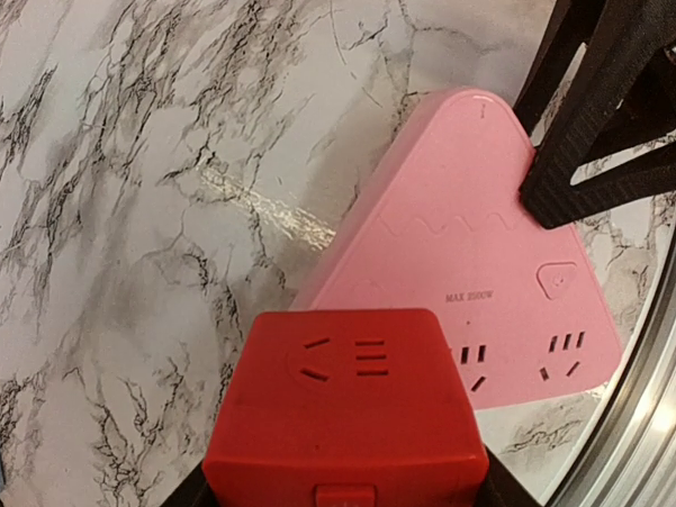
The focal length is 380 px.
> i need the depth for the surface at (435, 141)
Roughly 3.9 in from the viewpoint.
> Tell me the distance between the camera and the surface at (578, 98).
The camera is 3.1 in from the surface at (578, 98).
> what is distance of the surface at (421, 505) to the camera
Somewhere near 2.5 in.
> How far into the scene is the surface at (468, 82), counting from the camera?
About 6.6 in from the camera.
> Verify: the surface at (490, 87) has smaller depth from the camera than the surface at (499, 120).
No.
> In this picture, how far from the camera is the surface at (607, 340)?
Around 4.8 in.
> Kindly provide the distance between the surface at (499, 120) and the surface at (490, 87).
Approximately 3.6 in.
